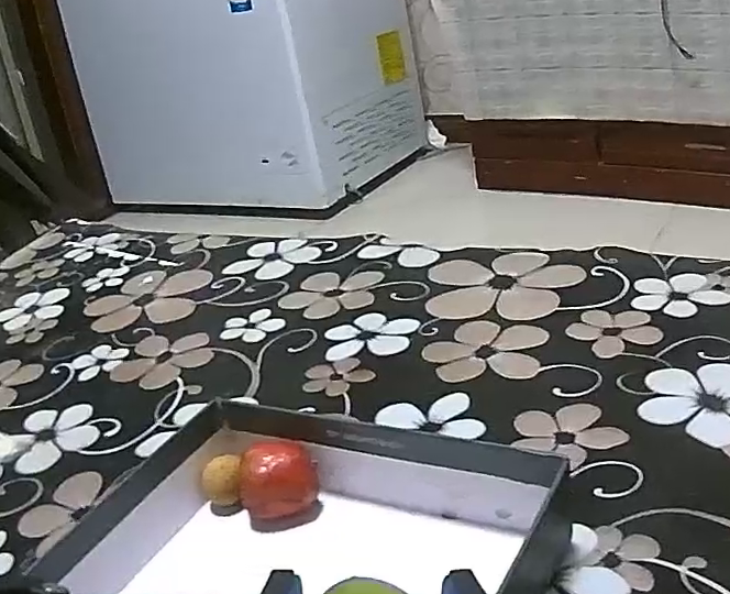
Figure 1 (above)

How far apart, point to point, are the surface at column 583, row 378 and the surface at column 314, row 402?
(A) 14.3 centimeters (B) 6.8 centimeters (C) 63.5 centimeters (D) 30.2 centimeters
(A) 14.3 centimeters

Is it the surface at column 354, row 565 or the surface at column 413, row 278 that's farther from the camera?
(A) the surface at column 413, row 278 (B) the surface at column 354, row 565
(A) the surface at column 413, row 278

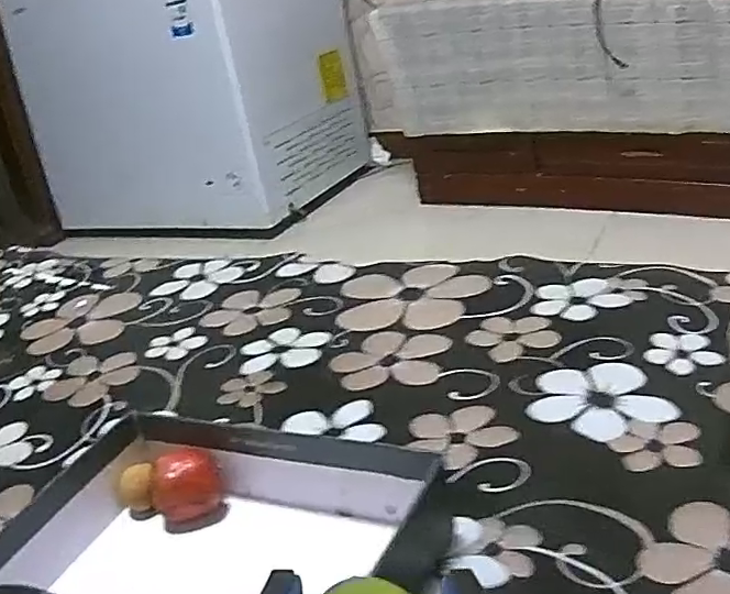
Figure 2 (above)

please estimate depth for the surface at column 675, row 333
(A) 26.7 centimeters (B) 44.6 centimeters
(B) 44.6 centimeters

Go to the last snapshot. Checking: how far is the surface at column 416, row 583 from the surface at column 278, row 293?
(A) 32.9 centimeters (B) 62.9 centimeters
(A) 32.9 centimeters

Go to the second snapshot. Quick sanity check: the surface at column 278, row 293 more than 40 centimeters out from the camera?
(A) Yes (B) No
(A) Yes

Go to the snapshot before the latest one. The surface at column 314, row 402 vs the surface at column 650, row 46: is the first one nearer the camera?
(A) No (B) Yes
(B) Yes

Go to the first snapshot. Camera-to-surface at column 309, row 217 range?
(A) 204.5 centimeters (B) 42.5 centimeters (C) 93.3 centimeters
(A) 204.5 centimeters

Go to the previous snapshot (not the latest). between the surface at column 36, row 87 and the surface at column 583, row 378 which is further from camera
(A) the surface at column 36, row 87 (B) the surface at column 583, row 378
(A) the surface at column 36, row 87

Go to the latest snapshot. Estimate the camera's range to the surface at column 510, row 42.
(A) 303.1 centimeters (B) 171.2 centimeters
(B) 171.2 centimeters

